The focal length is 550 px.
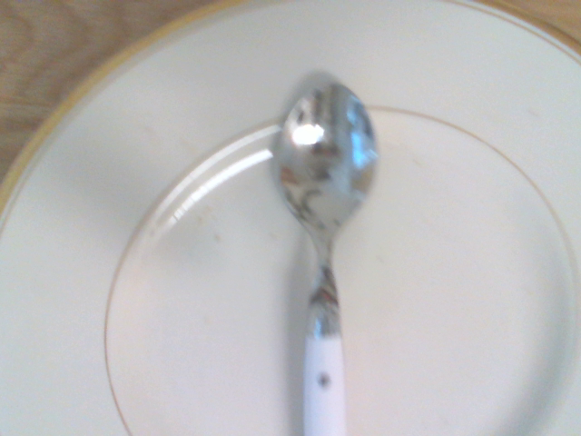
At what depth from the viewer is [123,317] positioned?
0.18 m

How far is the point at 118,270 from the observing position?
0.588ft

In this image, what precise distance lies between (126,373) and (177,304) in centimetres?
2.8

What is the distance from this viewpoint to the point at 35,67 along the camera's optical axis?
0.17 meters

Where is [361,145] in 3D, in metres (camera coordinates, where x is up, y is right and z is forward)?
(0.021, 0.022, 0.175)

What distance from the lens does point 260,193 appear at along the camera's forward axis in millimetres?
183

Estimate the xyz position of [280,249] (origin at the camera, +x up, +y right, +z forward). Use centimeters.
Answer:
(-1.2, -0.4, 18.5)

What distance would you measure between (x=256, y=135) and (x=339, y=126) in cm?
2.7

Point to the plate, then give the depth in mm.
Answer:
(182, 301), 183 mm

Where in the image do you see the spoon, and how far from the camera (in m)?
[326, 201], 0.177 m

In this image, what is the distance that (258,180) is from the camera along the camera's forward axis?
183mm

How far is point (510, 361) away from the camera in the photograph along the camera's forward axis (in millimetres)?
193

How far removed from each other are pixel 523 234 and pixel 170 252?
0.394ft

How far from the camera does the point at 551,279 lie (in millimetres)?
192

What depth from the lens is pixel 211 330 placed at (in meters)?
0.18

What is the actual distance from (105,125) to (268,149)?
5.1 cm
